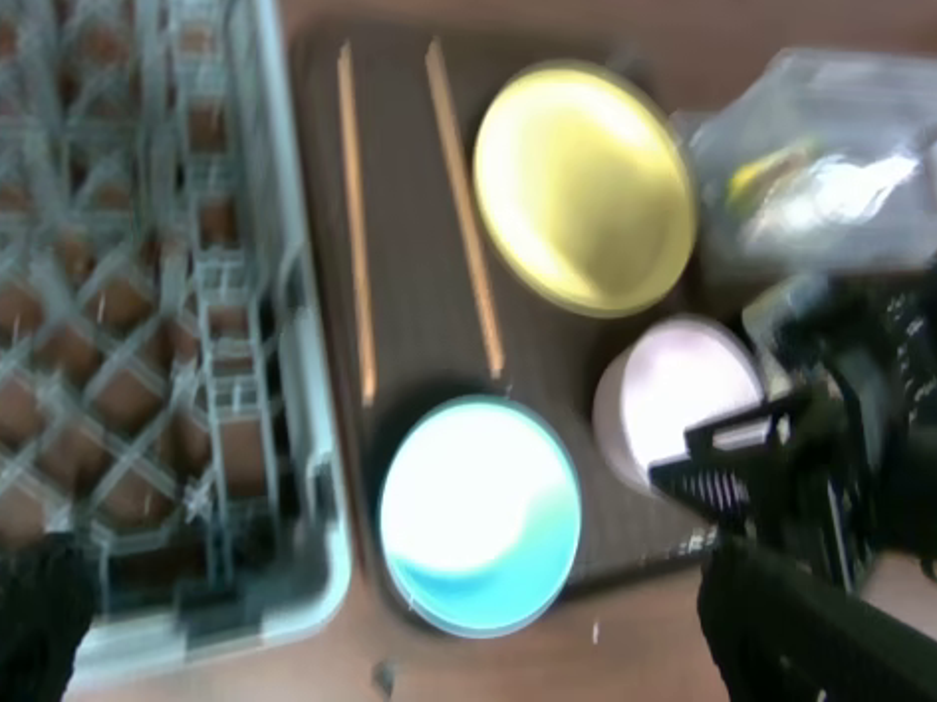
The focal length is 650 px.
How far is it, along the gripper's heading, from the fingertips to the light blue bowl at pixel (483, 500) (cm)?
24.1
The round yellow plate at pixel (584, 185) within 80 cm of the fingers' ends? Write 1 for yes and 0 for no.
1
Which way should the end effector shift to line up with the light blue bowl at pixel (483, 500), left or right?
right
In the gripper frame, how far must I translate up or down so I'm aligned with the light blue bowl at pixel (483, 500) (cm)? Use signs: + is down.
18.6
